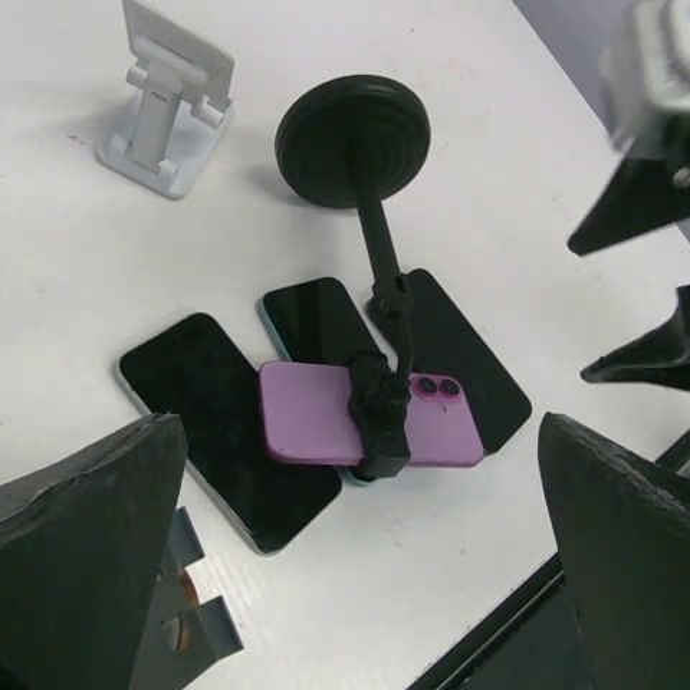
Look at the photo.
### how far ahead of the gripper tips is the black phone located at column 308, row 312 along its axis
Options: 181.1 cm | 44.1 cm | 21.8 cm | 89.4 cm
21.8 cm

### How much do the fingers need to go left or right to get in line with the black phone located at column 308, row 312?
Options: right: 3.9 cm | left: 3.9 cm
left: 3.9 cm

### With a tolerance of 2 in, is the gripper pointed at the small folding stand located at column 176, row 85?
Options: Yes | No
No

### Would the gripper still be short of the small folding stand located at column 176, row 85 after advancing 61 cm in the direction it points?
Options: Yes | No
No

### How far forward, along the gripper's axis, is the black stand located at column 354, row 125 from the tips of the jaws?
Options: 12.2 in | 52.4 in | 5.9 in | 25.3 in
12.2 in

